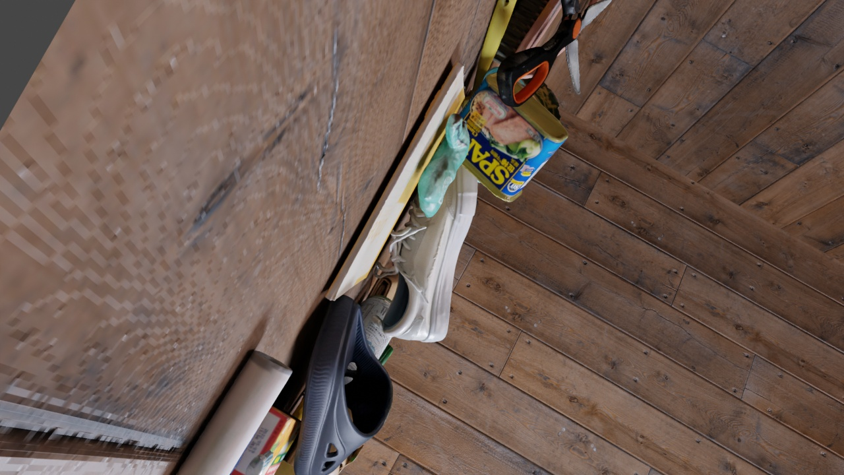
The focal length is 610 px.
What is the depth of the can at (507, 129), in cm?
60.4
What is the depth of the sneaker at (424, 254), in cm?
69.3
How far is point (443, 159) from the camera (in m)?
0.537
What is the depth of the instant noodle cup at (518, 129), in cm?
74.3
